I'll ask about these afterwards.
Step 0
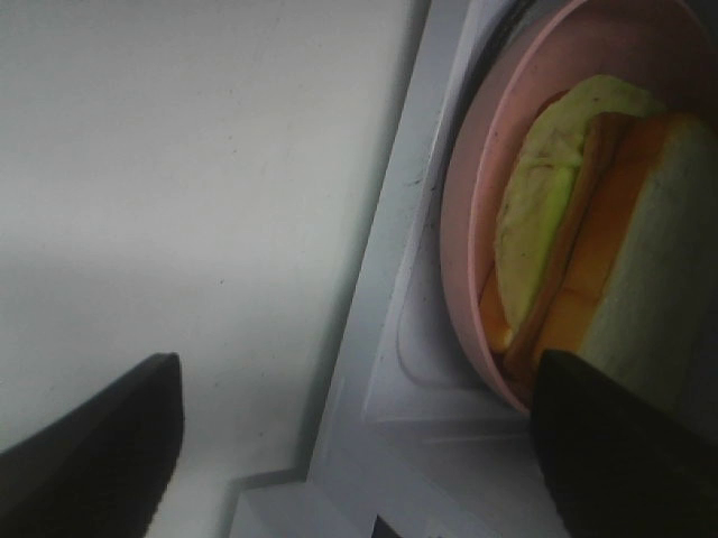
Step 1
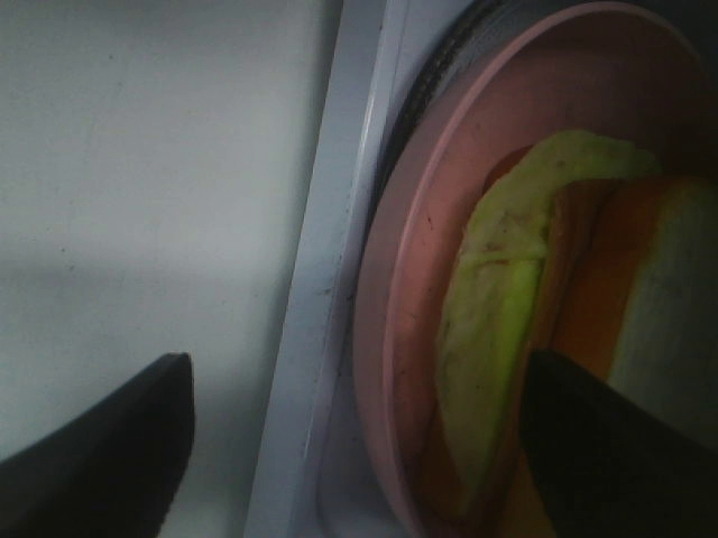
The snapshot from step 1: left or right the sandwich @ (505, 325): right
